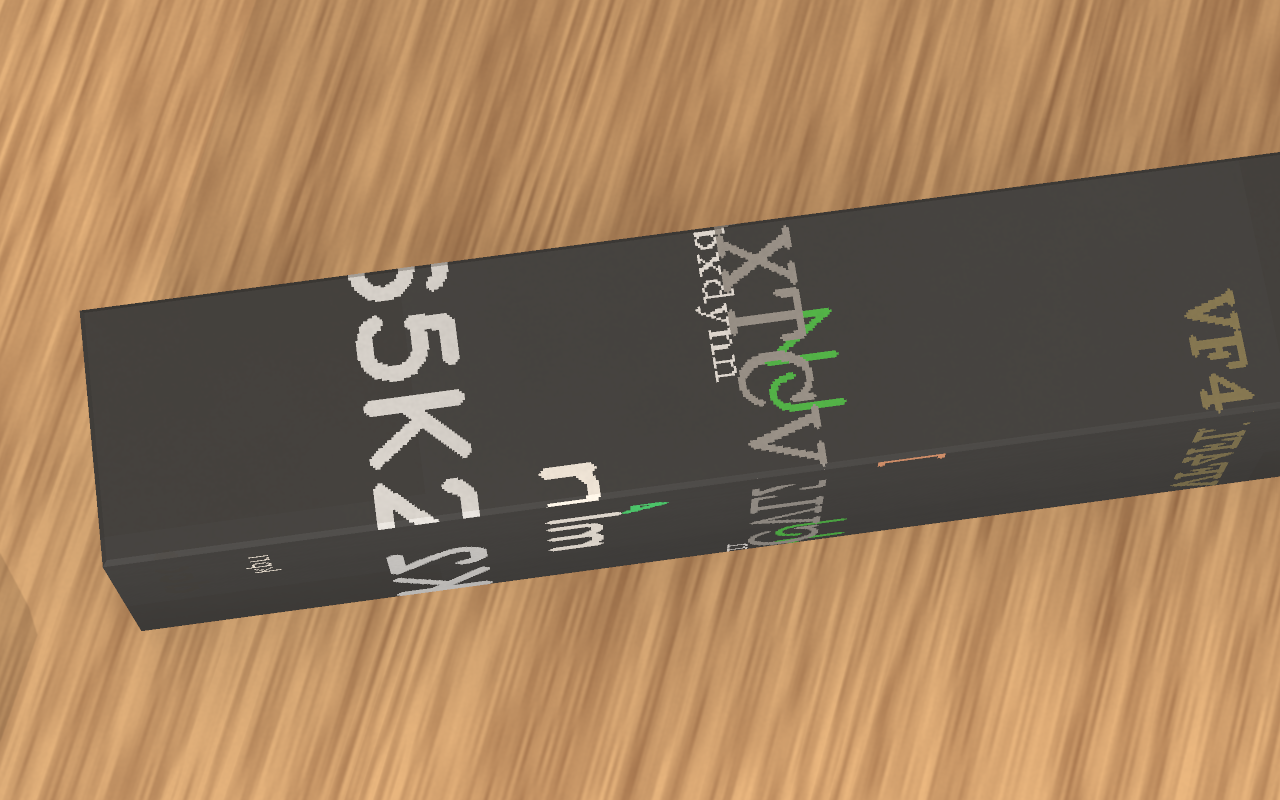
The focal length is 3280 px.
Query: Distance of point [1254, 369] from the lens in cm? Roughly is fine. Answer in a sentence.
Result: It's roughly 51 cm from the lens.
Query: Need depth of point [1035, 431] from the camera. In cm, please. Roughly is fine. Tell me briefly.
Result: Approximately 50 cm.
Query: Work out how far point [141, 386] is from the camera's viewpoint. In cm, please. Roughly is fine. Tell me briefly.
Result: Somewhere near 51 cm.
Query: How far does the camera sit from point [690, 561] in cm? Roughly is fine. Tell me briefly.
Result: Depth: 54 cm.
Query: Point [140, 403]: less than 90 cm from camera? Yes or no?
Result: Yes
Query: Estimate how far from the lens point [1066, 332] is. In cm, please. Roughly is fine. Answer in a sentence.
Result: It's roughly 51 cm from the lens.
